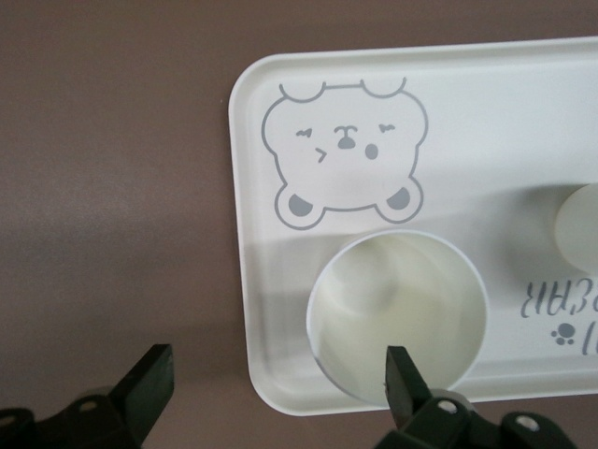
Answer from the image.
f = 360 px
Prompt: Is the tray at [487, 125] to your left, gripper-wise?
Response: No

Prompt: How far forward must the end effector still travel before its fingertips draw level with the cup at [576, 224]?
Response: Still 5.6 cm.

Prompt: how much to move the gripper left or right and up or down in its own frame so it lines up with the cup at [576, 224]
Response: Move the gripper 17.4 cm to the right and 6.0 cm up.

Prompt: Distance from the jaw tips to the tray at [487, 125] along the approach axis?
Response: Approximately 7.4 cm.

